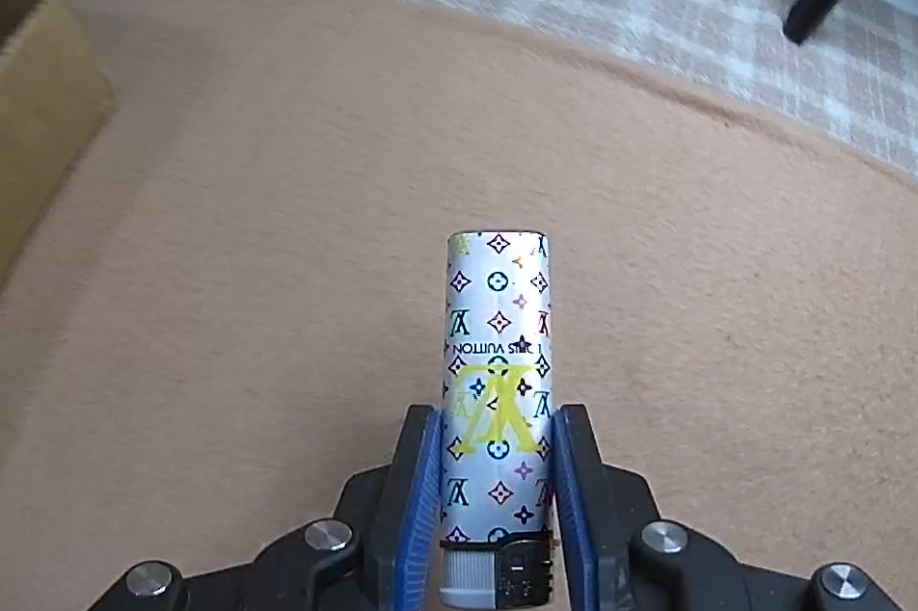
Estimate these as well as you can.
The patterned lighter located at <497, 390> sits 0.113 m from the camera.
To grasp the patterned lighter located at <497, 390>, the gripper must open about 0.021 m.
